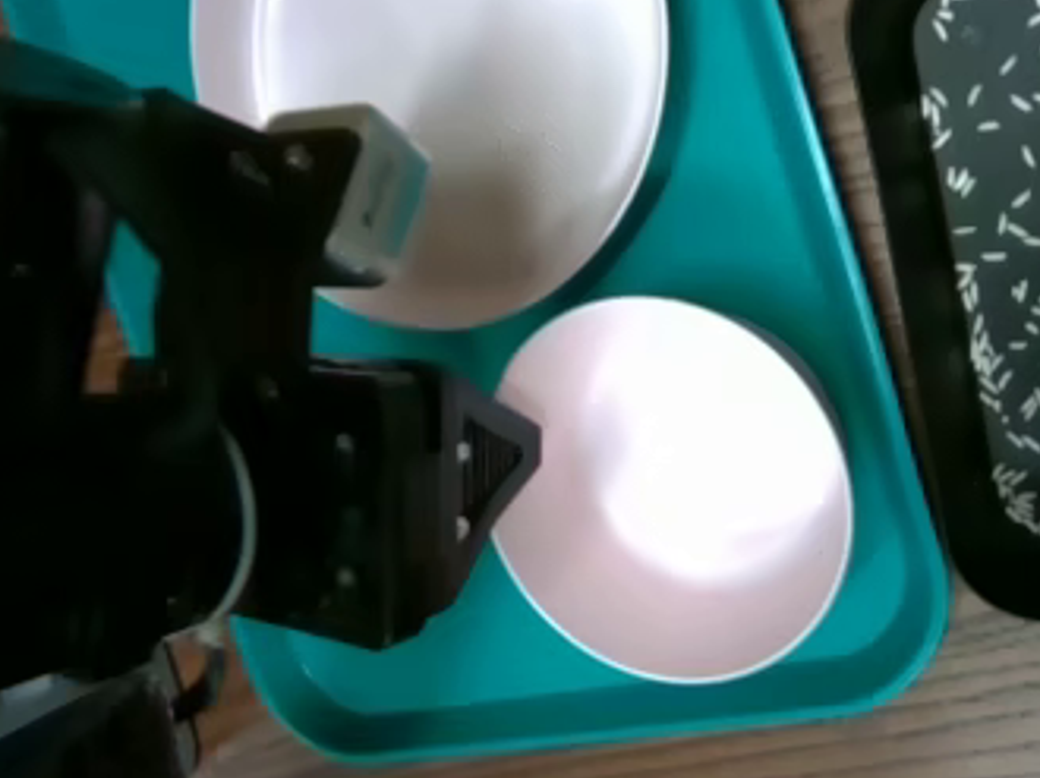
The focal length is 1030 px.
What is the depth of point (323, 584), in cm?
24.2
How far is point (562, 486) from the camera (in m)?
0.359
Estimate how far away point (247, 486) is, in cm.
22.8
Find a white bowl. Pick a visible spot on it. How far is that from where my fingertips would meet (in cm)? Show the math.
Where the fingertips would meet: pixel (660, 736), depth ~ 9.5 cm
White bowl: pixel (676, 533), depth ~ 35.9 cm
Forward = object depth - fingertip depth = 35.9 - 9.5 = 26.4 cm
Right of the fingertips ~ 0.5 cm
Down from the fingertips ~ 2.6 cm
Total distance = sqrt(forward**2 + right**2 + down**2) = sqrt(26.4**2 + 0.5**2 + 2.6**2) = 26.5 cm
